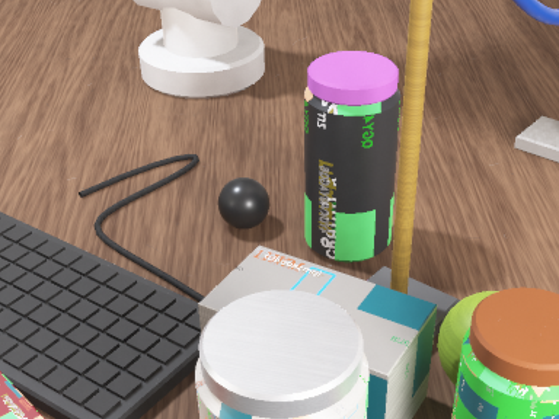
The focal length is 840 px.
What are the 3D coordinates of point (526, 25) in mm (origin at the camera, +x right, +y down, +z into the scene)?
(312, -232, 1071)

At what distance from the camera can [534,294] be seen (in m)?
0.437

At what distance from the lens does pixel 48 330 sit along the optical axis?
22.83 inches

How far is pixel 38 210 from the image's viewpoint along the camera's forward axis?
73.5cm

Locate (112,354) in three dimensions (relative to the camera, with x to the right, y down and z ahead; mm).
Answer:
(-110, 96, 554)

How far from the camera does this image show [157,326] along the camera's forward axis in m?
0.576

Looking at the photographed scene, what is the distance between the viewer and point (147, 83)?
934mm

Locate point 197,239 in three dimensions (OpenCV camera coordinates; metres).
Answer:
(-0.067, 0.025, 0.693)

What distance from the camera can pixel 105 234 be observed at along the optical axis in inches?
27.26

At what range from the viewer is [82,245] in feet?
2.262

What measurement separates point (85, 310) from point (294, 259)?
0.533 ft

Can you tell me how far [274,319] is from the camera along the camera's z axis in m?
0.401

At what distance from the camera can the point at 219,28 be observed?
905 mm
